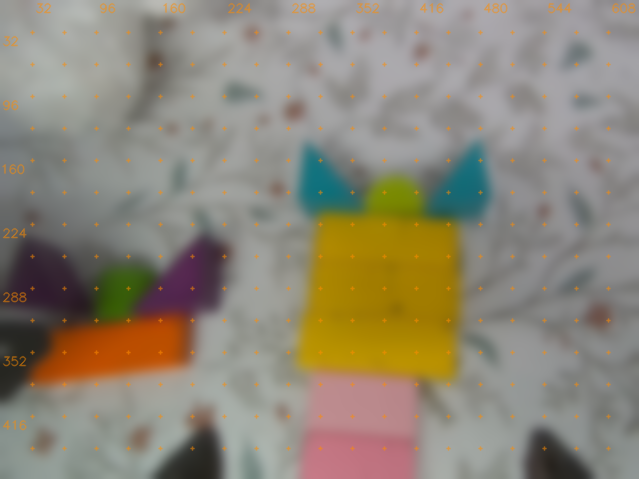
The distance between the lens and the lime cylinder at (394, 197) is 23.8 centimeters.
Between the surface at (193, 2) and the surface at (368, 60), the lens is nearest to the surface at (193, 2).
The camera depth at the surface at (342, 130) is 29.2 centimeters.
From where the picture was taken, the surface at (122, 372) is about 25.3 centimeters away.
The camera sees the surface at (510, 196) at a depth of 25.5 centimeters.
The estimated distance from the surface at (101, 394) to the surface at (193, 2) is 22.8 centimeters.
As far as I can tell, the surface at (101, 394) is 26.6 centimeters from the camera.
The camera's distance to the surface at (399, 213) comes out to 24.8 centimeters.
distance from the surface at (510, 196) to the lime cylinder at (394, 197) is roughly 8.5 centimeters
